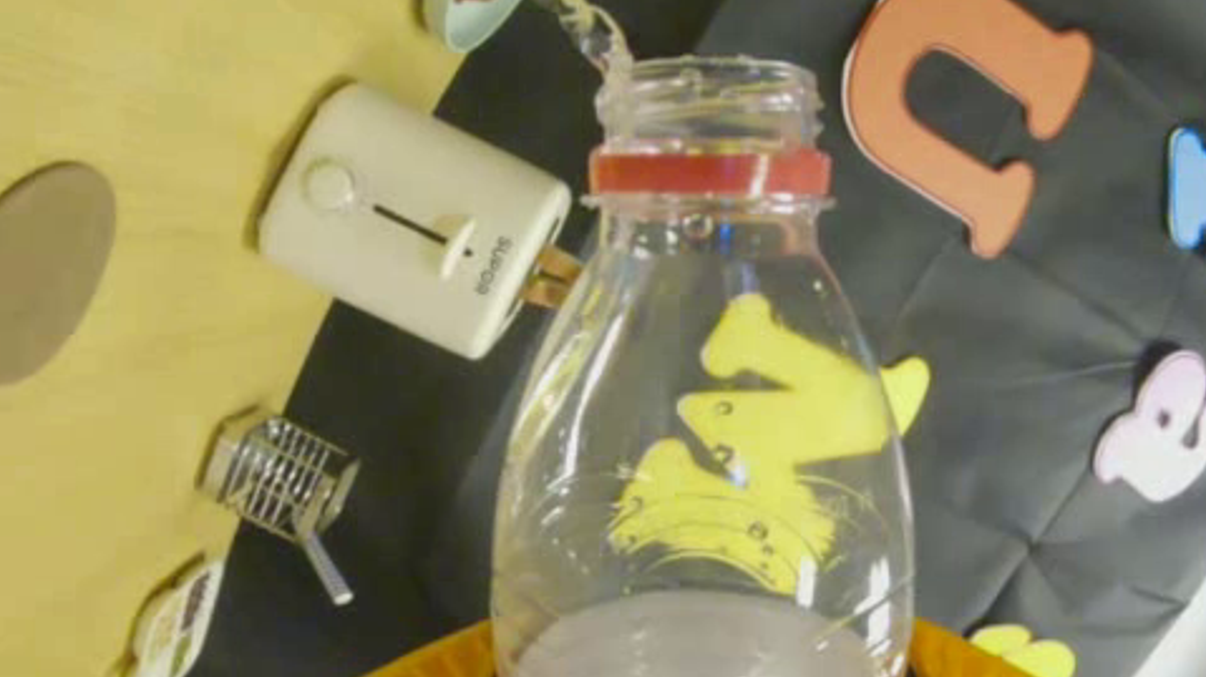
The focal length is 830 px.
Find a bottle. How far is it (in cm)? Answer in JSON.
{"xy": [708, 517], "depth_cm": 9.4}
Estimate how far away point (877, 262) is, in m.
0.916
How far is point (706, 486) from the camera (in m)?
0.095
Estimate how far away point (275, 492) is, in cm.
54.7
